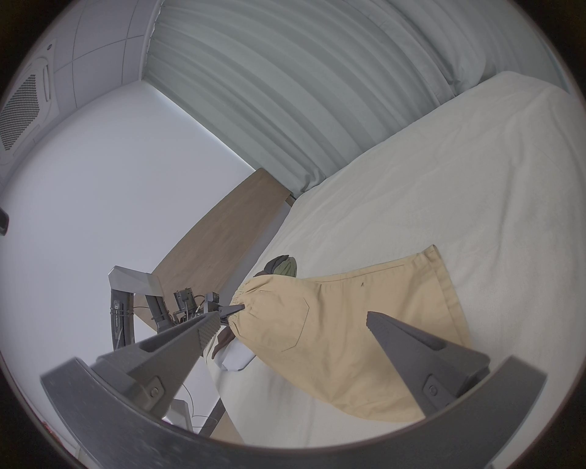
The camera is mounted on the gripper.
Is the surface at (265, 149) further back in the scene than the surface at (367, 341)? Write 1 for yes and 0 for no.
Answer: 1
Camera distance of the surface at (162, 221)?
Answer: 89 centimeters
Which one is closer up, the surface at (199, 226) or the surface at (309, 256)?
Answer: The surface at (309, 256)
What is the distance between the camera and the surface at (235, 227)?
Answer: 112 centimeters
